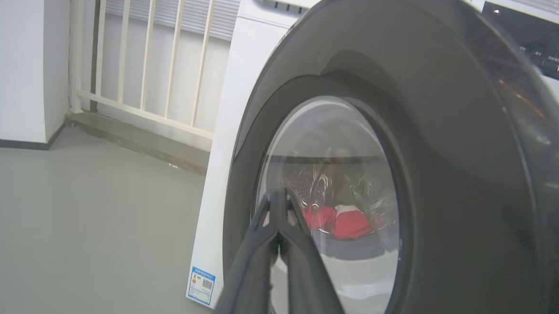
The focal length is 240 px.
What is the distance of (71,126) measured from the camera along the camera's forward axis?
4.331 ft

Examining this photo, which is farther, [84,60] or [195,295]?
[84,60]

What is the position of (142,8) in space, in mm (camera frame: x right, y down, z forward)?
(-632, -683, 1038)

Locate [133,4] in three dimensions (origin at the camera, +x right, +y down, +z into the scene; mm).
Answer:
(-678, -708, 1040)

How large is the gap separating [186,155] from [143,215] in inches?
15.00

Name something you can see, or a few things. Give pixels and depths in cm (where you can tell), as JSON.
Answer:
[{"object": "door", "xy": [450, 181]}, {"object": "white railing", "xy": [146, 61], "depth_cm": 108.4}]

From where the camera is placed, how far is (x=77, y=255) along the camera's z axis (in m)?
0.667

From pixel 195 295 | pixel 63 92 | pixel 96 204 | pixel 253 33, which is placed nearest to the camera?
pixel 253 33

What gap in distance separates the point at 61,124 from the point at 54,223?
680 millimetres

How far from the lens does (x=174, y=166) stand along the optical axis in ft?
4.080

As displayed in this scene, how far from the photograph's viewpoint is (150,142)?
1202 millimetres

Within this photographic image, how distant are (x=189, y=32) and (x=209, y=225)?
891mm

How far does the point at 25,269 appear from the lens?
0.582m

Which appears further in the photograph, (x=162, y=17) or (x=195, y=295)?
(x=162, y=17)

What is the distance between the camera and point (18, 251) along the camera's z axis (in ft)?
2.042

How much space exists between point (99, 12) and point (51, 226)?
1.006 metres

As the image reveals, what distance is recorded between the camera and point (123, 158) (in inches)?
47.58

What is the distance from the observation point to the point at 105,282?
0.621 metres
